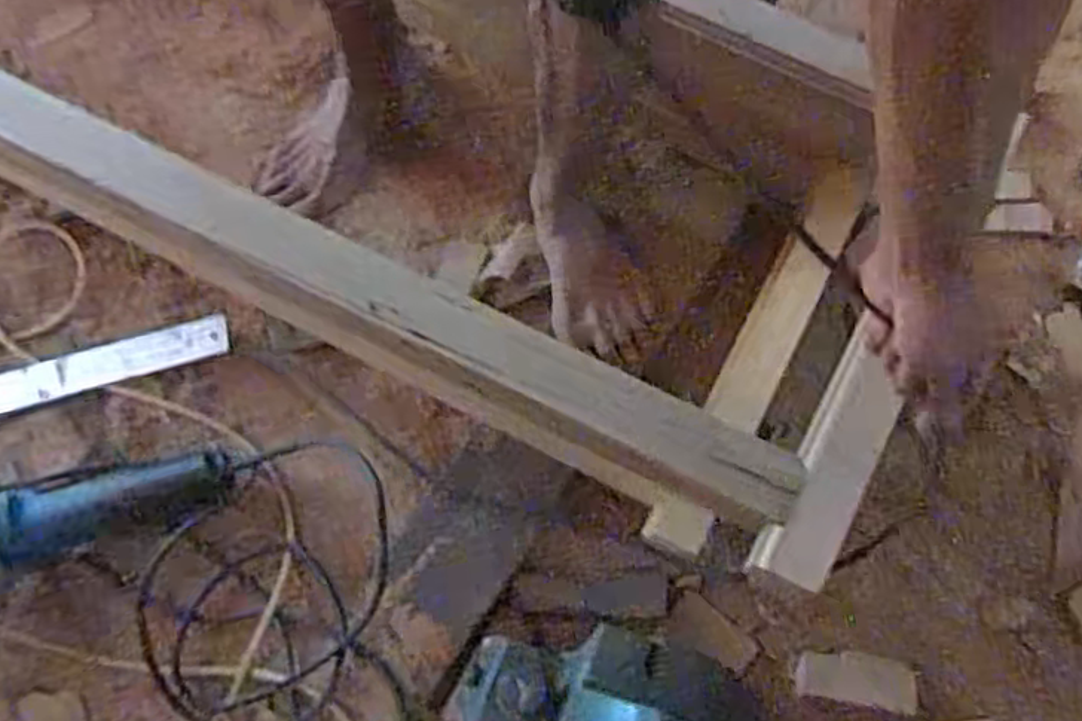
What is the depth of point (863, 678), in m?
0.865
